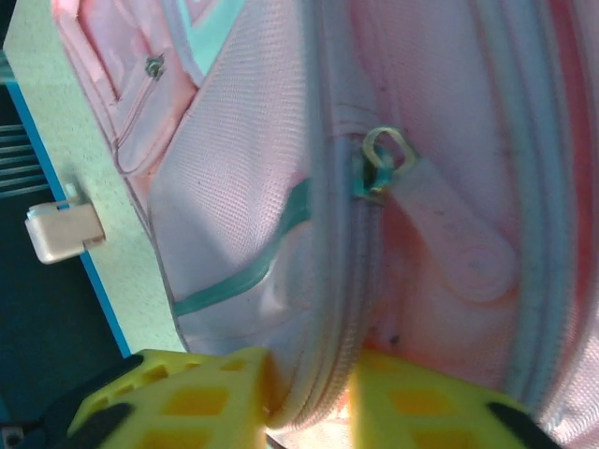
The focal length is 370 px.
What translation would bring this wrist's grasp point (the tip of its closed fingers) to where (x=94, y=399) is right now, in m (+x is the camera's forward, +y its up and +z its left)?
(0.047, -0.032, 0.081)

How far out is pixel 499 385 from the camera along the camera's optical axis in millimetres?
80

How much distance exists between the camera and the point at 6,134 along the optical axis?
623 mm

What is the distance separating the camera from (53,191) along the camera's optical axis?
640 millimetres

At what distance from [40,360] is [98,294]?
0.438ft

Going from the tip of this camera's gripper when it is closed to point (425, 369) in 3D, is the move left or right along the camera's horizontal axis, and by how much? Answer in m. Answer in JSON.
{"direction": "right", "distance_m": 0.024}

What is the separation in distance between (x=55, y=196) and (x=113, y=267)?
0.682 ft

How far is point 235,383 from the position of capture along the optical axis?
70 mm

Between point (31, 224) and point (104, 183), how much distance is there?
11.0cm

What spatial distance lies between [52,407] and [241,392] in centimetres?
11.9

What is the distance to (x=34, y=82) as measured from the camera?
0.54 m

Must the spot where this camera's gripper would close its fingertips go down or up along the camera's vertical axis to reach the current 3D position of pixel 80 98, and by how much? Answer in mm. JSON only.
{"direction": "up", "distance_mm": 199}

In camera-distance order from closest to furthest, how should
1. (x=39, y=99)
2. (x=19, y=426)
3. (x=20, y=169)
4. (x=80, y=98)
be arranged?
(x=19, y=426)
(x=80, y=98)
(x=39, y=99)
(x=20, y=169)

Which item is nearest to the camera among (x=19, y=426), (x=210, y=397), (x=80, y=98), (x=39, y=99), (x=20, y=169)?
(x=210, y=397)

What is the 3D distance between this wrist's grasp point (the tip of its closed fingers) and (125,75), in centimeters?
21.9

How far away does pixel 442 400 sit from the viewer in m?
0.07

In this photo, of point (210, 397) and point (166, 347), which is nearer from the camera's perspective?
point (210, 397)

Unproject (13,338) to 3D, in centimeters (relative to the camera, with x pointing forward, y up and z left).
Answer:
(58.5, -17.7, 46.4)

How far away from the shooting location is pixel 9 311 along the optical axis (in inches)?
23.11

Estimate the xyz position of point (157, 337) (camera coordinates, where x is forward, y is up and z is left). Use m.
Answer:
(0.529, -0.158, 0.208)

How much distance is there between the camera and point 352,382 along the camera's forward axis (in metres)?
0.08

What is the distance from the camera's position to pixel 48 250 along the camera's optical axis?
19.02 inches

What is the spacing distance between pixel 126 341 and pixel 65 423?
1.768 feet

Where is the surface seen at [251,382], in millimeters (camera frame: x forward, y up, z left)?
(72, -30, 10)

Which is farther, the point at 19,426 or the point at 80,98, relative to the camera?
the point at 80,98

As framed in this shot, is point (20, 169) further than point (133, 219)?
Yes

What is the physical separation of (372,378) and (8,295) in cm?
71.6
